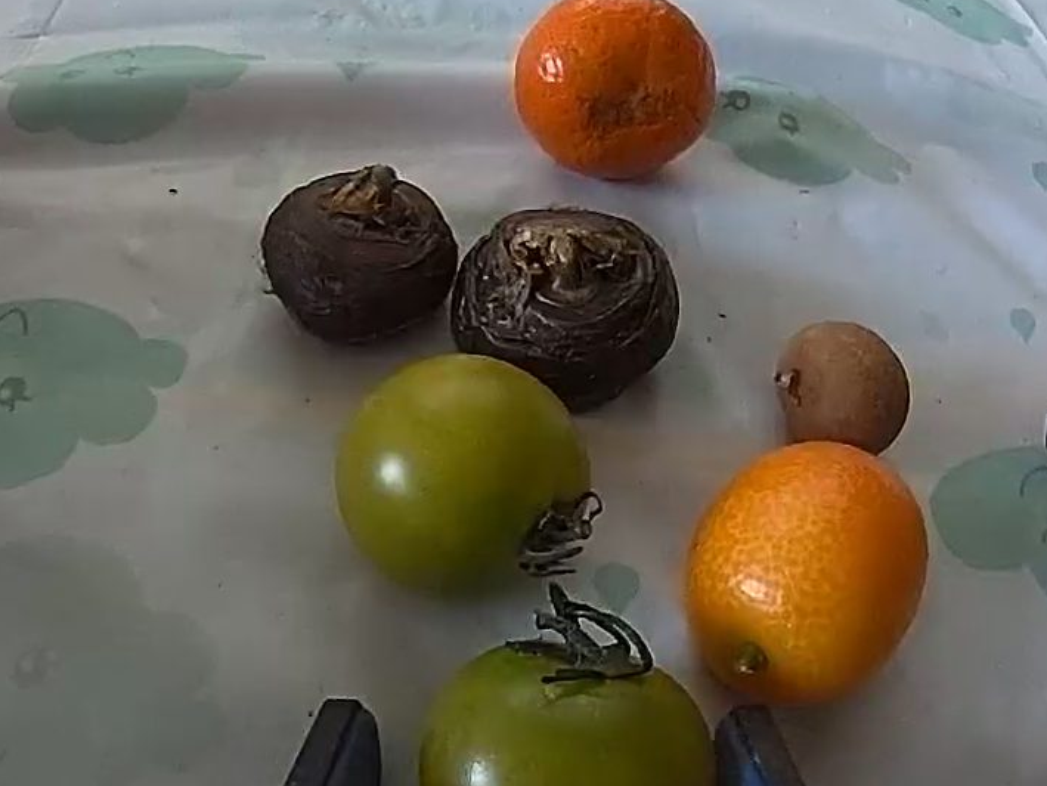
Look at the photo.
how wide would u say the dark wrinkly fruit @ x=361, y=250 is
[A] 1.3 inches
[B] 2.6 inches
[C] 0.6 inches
A
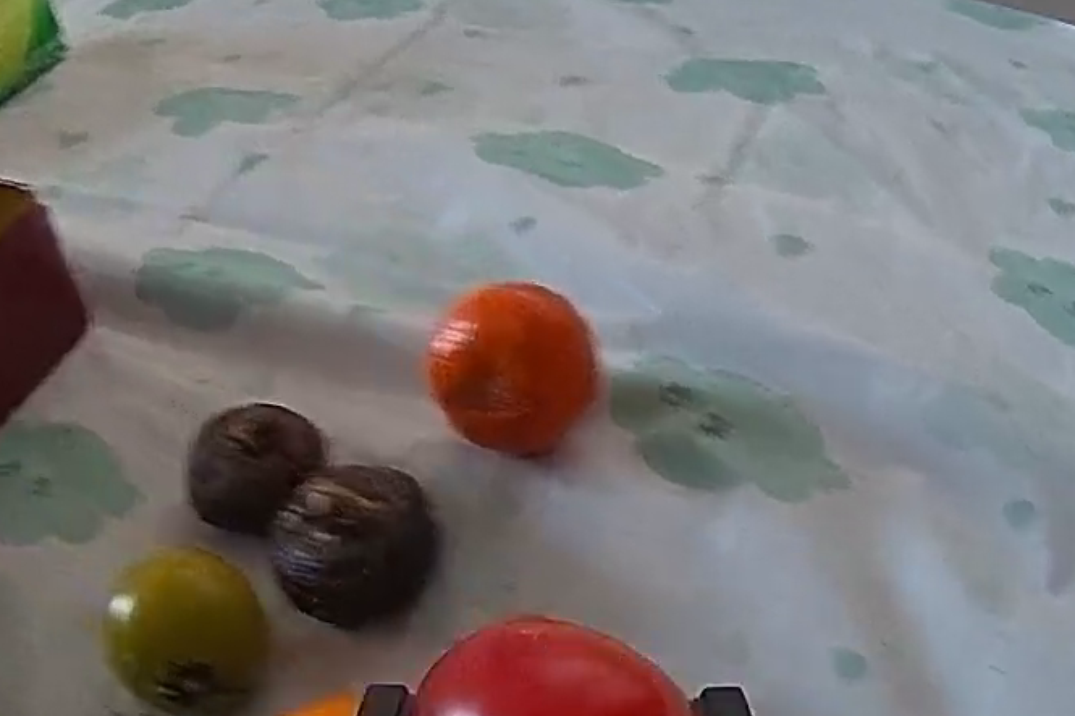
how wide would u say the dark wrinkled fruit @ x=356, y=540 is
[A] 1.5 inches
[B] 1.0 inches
A
